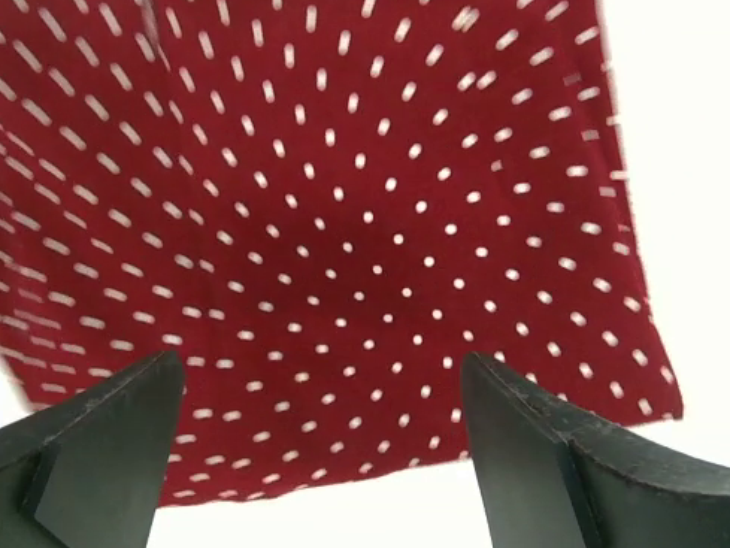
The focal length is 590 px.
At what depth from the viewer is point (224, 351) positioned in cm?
21.8

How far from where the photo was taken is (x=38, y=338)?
0.22 metres

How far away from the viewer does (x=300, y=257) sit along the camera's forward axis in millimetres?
210

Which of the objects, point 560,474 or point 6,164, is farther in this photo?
point 6,164

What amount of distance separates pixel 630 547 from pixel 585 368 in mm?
148

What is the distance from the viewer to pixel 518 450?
102 millimetres

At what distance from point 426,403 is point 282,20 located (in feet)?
0.46

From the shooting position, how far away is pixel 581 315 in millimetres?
201

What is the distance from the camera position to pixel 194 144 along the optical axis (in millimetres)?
204

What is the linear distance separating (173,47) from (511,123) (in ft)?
0.38

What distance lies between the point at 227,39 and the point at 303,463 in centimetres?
15.4

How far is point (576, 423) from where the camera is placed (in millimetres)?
95

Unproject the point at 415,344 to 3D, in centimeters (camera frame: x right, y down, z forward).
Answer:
(1.8, 2.6, 21.3)

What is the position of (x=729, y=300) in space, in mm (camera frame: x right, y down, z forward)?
(120, 9, 196)

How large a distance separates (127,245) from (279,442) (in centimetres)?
9.3

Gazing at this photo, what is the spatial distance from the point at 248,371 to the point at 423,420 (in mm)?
68

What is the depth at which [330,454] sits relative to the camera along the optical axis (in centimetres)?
21.9

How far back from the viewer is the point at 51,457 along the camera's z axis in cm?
8.2

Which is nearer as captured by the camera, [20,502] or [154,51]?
[20,502]

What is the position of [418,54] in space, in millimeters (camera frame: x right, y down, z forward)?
(17, -71, 193)

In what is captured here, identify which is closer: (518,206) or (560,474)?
(560,474)
